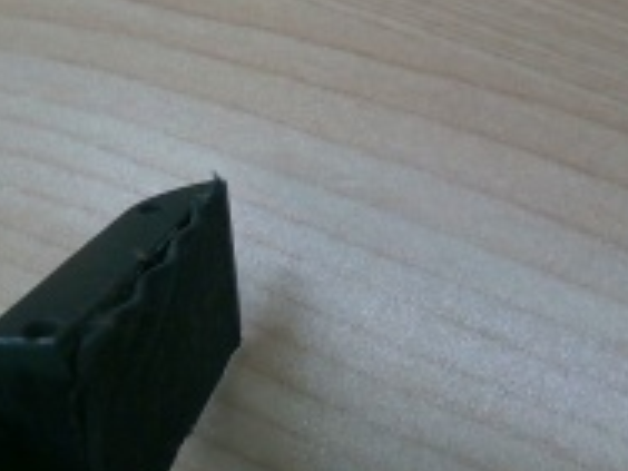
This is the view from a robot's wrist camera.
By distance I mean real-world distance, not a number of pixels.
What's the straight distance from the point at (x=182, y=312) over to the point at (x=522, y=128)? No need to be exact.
Approximately 6 cm.
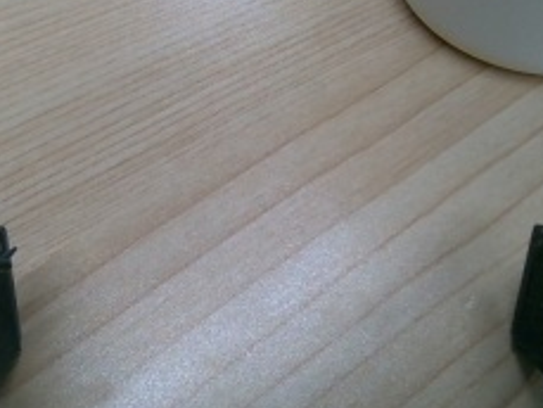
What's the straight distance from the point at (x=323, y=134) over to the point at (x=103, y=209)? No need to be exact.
Approximately 6 cm.
